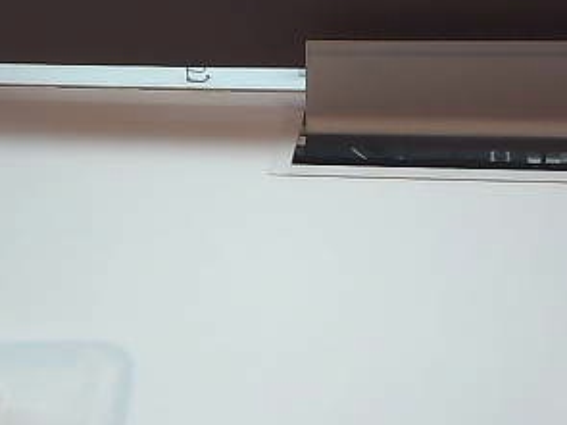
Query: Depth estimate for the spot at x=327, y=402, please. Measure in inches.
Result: The spot at x=327, y=402 sits about 14.0 inches away.
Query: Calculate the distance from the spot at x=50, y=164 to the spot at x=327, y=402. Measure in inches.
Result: They're about 11.8 inches apart.
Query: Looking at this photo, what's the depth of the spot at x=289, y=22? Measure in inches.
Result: Close to 25.2 inches.
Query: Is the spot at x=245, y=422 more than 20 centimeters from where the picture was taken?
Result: Yes
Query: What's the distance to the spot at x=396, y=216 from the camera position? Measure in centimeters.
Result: Estimated at 50.4 centimeters.
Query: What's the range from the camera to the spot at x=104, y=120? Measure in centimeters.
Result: 64.8 centimeters, roughly.
